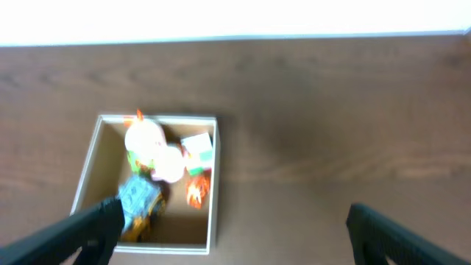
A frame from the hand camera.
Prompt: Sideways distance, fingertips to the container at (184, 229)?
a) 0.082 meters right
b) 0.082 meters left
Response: b

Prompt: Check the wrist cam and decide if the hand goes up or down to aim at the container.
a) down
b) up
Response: a

